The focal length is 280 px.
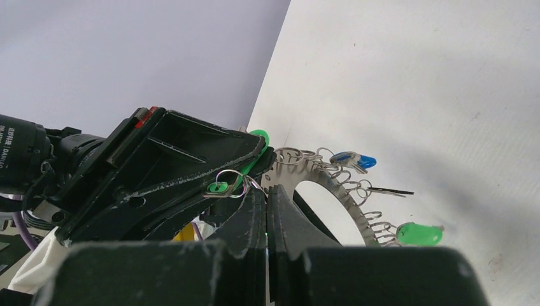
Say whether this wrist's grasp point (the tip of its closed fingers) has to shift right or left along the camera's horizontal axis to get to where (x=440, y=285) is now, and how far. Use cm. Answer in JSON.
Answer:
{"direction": "right", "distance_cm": 2.0}

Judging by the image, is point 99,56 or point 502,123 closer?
point 502,123

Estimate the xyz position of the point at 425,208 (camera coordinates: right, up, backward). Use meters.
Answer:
(0.177, -0.063, -0.300)

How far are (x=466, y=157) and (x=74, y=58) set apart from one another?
751 millimetres

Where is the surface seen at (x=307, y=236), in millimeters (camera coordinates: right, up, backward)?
(12, -24, -77)

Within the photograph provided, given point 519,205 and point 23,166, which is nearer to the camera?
point 23,166

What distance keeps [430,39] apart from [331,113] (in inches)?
7.11

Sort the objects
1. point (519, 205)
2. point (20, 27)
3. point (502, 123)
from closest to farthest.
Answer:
point (519, 205), point (502, 123), point (20, 27)

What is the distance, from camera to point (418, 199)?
1.010 feet

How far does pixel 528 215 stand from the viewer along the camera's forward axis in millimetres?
225

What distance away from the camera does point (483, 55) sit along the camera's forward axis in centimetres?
27.8

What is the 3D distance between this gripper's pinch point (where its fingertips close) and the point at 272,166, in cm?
2.0

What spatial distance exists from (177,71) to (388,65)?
51.3cm

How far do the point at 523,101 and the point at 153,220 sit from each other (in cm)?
32.4

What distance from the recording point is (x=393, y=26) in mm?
385

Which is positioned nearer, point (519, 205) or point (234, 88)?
point (519, 205)

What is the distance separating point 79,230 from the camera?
0.15 m

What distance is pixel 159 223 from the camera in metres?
0.17

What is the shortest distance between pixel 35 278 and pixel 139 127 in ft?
0.34

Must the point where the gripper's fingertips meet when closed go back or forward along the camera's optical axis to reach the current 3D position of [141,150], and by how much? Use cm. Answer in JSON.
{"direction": "forward", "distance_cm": 2.8}

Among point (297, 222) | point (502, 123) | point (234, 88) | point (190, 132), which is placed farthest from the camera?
point (234, 88)

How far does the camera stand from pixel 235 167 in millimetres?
157

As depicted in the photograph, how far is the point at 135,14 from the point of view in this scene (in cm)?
60.8

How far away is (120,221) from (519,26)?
0.37 meters

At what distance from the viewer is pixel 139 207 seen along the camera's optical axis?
0.524 ft

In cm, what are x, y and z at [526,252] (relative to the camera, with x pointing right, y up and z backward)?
(21.6, -8.4, -22.2)

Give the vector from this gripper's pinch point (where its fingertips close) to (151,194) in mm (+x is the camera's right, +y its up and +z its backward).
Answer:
(-66, -7, -9)
